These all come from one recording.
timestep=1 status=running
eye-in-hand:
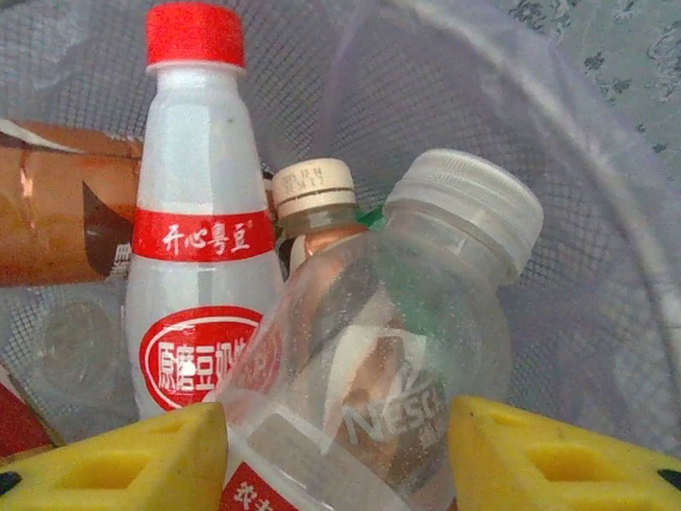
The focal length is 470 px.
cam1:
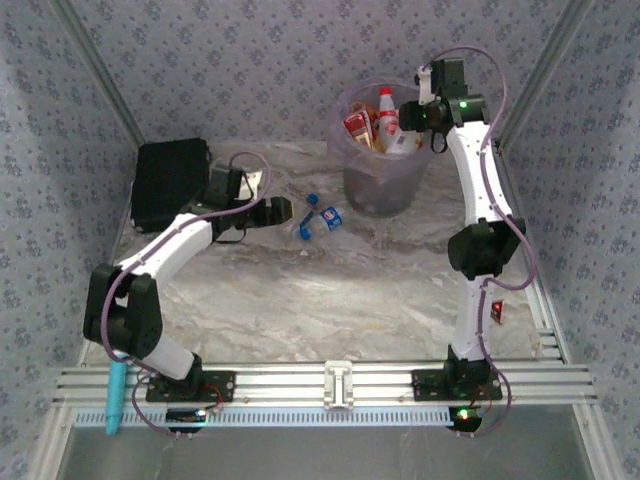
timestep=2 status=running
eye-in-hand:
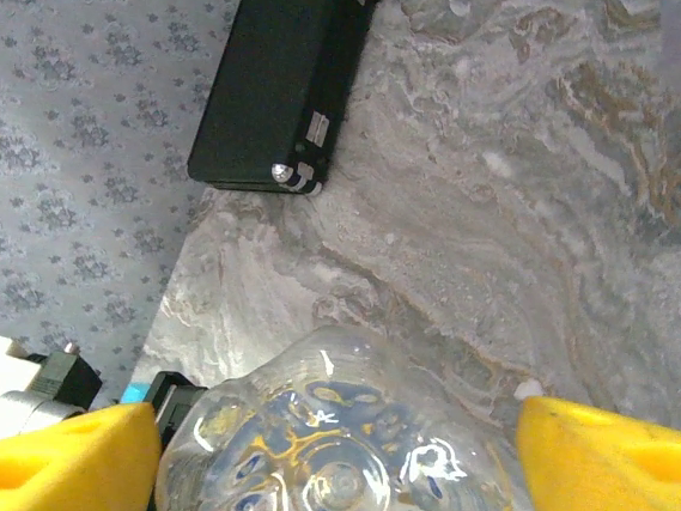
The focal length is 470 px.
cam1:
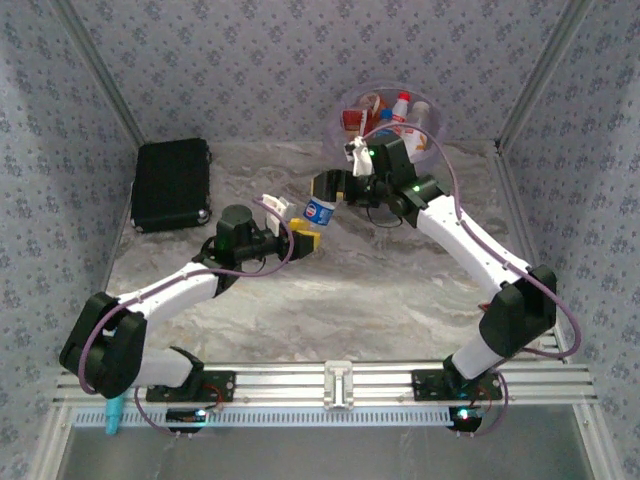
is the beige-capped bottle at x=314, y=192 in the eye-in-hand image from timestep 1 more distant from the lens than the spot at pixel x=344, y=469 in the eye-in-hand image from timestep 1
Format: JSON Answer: {"estimate": true}
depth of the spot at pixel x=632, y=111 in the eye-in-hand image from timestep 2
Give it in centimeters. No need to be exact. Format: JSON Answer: {"estimate_cm": 32}
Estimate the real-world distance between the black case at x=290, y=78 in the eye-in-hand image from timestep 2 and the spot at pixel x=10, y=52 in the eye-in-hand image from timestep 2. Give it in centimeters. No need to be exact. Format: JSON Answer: {"estimate_cm": 33}
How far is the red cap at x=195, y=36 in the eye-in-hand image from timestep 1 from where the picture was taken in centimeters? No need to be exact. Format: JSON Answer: {"estimate_cm": 13}
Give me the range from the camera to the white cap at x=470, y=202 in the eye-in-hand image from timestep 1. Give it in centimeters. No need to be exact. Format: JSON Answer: {"estimate_cm": 13}
